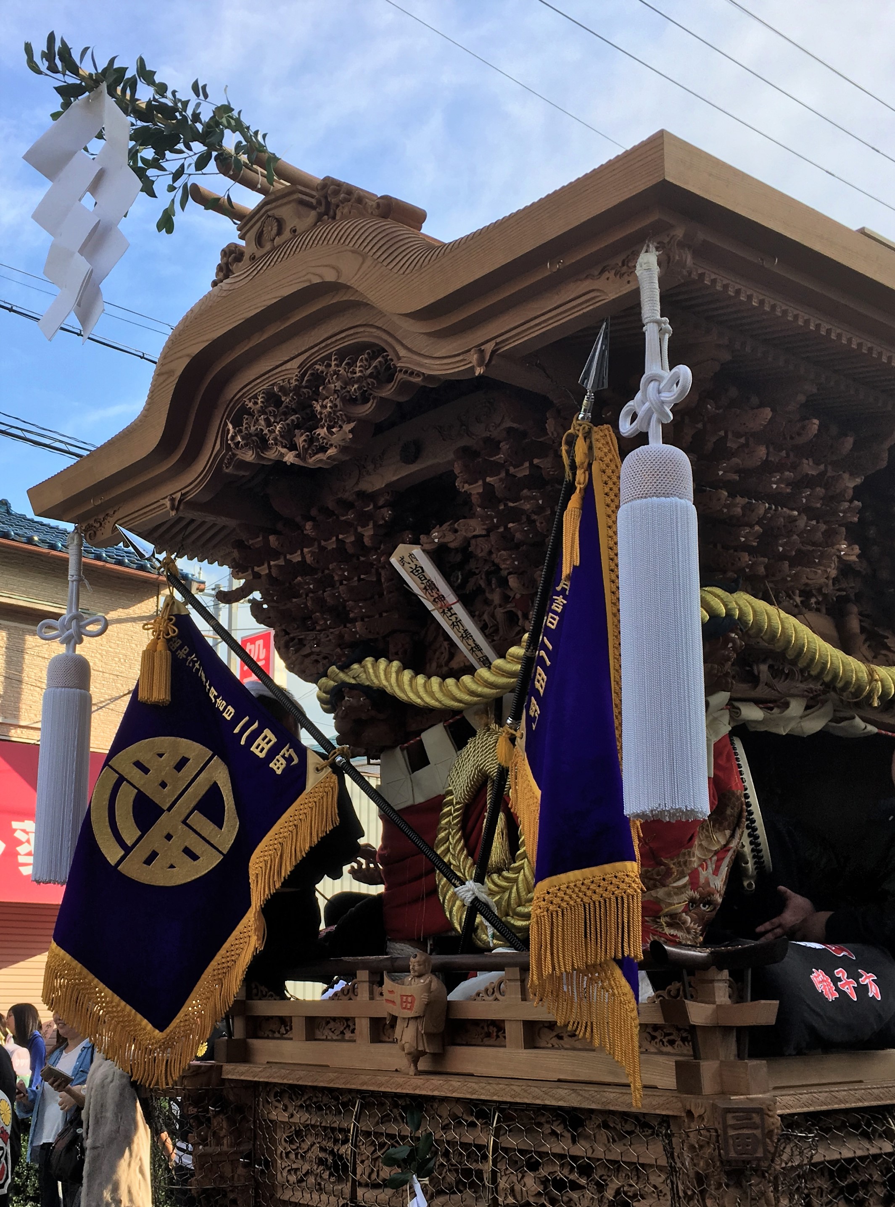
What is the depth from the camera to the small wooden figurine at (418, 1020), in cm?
323.4
